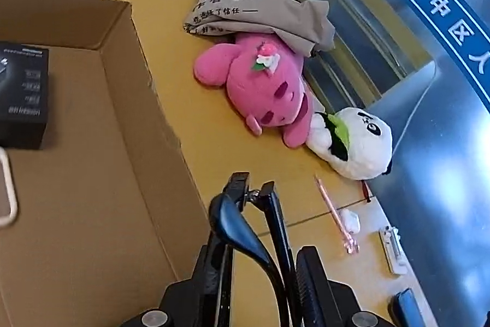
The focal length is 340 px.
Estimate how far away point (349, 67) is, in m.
0.81
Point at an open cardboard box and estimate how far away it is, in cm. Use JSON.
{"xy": [164, 129], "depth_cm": 31.3}
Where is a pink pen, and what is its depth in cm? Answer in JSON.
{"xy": [336, 216], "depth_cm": 58.7}
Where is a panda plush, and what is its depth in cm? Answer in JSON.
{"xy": [360, 141], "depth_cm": 62.2}
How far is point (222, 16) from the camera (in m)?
0.57
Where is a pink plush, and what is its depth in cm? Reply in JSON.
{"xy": [262, 86], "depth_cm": 49.7}
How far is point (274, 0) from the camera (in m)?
0.58
